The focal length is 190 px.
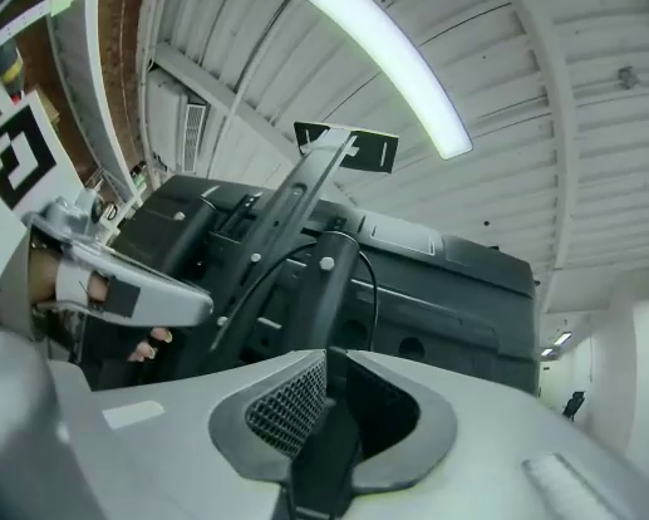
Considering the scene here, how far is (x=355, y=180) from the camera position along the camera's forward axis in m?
1.819

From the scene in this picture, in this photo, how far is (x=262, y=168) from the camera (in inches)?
85.29

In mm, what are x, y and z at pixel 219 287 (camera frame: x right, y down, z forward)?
(-135, 35, 227)

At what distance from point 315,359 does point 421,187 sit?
1.884 meters

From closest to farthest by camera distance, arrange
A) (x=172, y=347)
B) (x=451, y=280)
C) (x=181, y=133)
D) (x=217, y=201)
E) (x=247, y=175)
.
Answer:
(x=172, y=347) → (x=451, y=280) → (x=217, y=201) → (x=181, y=133) → (x=247, y=175)

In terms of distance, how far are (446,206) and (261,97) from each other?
200.5cm

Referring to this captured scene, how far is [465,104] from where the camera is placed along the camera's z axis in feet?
2.714

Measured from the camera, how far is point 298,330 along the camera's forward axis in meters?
0.159

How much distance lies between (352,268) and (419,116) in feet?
3.498

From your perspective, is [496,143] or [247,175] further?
[247,175]

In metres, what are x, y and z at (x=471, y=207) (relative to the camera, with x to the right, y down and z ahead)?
(1.409, -0.497, 1.493)

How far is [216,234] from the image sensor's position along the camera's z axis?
0.266m

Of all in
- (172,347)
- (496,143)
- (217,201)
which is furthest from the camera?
(496,143)

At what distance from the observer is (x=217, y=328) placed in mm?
201

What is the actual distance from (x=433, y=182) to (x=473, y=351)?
1717 millimetres

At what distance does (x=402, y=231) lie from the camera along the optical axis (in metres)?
0.385

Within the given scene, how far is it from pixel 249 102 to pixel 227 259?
1.917 m

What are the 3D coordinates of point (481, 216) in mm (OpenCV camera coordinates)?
(1552, -424, 1510)

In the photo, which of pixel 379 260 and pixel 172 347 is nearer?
pixel 172 347

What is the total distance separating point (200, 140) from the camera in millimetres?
1785

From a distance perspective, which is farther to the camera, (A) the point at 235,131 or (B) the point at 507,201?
(A) the point at 235,131

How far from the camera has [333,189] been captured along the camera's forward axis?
6.316ft

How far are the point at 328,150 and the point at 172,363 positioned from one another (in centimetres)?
43.4
